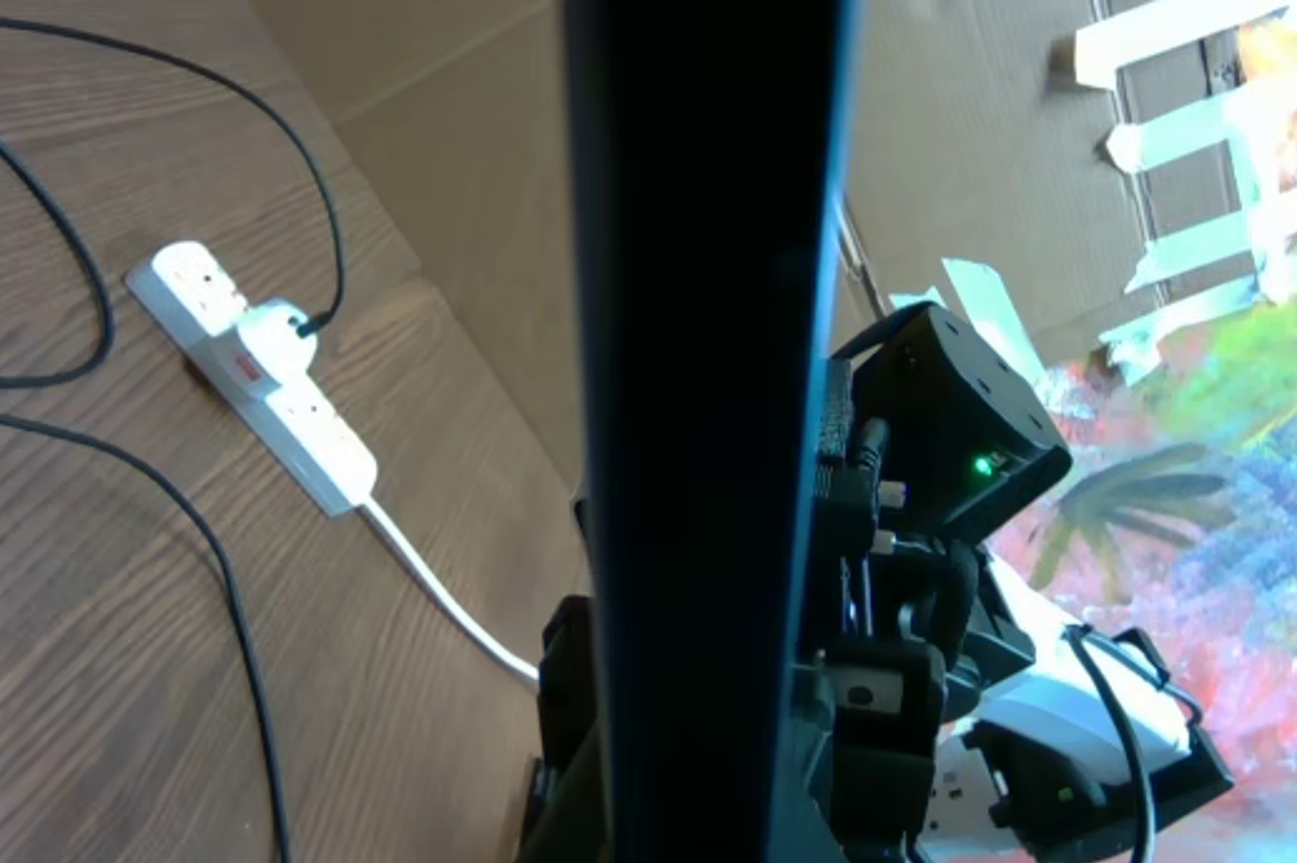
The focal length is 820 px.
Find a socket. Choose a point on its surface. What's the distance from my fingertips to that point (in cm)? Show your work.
Where the fingertips would meet: pixel (683, 741), depth ≈ 9.5 cm
Socket: pixel (191, 297), depth ≈ 50.6 cm
Ahead = object depth − fingertip depth = 50.6 − 9.5 = 41.1 cm
Right of the fingertips ≈ -31.2 cm
Down from the fingertips ≈ -13.1 cm
Total distance = √(ahead² + right² + down²) = √(41.1² + (-31.2)² + (-13.1)²) = 53.2 cm
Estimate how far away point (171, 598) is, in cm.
44.0
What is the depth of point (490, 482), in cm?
84.5
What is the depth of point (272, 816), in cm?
44.5
